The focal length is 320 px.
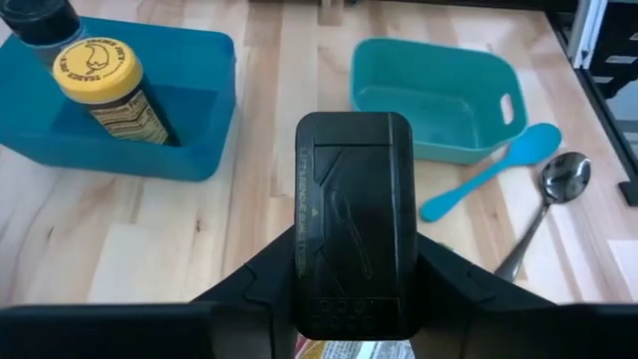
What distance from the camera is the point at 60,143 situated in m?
0.24

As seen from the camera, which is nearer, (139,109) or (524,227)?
(139,109)

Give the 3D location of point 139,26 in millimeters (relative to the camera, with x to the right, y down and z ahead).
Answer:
(-164, -140, 287)

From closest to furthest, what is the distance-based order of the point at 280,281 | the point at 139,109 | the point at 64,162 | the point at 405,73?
the point at 280,281
the point at 139,109
the point at 64,162
the point at 405,73

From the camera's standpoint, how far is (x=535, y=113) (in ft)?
1.18

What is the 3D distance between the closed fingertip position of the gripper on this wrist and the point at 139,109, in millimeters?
194

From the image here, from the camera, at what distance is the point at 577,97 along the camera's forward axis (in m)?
0.38

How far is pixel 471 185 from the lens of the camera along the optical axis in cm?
30.6

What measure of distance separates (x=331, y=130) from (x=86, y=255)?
0.27 metres

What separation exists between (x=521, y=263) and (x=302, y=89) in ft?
0.89

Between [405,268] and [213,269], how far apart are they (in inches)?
8.51

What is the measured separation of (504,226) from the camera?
0.29m

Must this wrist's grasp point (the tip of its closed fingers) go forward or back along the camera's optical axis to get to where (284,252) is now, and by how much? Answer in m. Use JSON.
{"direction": "back", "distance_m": 0.028}

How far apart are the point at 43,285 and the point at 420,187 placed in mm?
320

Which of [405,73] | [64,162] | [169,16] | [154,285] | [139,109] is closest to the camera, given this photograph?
[139,109]

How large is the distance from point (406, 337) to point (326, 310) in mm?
19

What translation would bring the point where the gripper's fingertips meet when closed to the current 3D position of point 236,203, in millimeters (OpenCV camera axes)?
(-84, 0, 175)

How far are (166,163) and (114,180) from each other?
70 millimetres

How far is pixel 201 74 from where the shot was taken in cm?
32.6

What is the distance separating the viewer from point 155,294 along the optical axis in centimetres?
24.6

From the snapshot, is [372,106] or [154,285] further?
[372,106]

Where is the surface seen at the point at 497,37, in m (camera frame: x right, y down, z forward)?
(0.231, -0.189, 0.417)

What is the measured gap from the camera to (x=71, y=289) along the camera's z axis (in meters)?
0.24

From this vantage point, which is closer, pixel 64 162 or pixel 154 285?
pixel 154 285

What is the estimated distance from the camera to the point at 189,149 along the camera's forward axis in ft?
0.78

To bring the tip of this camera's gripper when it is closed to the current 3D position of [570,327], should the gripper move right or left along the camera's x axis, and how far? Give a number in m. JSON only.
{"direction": "right", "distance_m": 0.020}

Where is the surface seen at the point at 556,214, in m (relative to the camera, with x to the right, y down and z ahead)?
(0.222, 0.030, 0.301)
